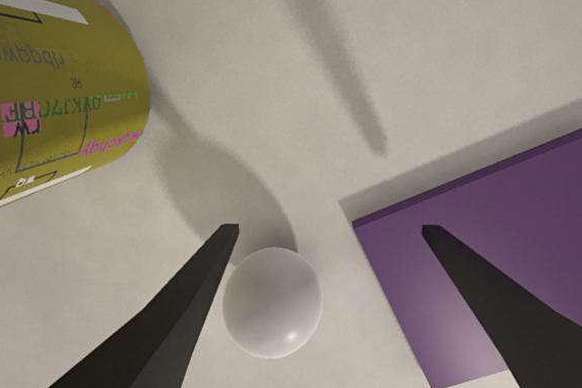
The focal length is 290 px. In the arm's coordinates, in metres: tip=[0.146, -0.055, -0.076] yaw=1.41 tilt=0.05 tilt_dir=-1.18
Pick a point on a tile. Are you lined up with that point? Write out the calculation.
Tile: at (524, 232)
Spot straight below the gripper: (328, 206)
Offset right in the image: about 0.086 m
Offset up in the image: about -0.006 m
Image right, in the arm's axes = (cos(yaw), sin(yaw)) = (cos(1.41), sin(1.41)) = (0.160, 0.987)
Image up, in the arm's axes = (-sin(yaw), cos(yaw)) = (-0.987, 0.160)
Move = offset right * image right + offset up * image up = 0.086 * (0.160, 0.987) + (-0.006) * (-0.987, 0.160) = (0.020, 0.084) m
Target = tip + move = (0.146, -0.055) + (0.020, 0.084) = (0.166, 0.029) m
Distance to move = sqrt(0.020^2 + 0.084^2) = 0.086 m
Lined up (within 0.02 m)? 0.086 >= 0.02, so no
